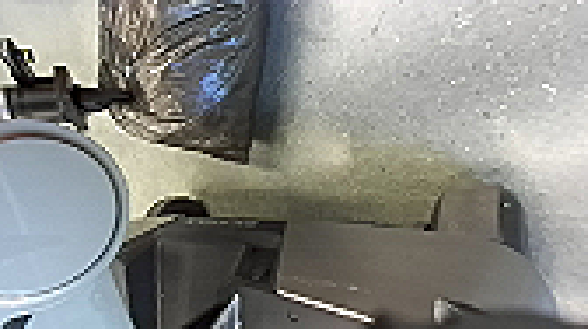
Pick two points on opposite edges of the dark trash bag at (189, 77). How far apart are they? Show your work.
True span: about 23.2 cm
Edges: (103, 74), (257, 81)
Span in pixels = sqrt((257 - 103)^2 + (81 - 74)^2) = 154 px
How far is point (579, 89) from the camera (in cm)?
30.9
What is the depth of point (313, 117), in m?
0.495
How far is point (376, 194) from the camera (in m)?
0.461
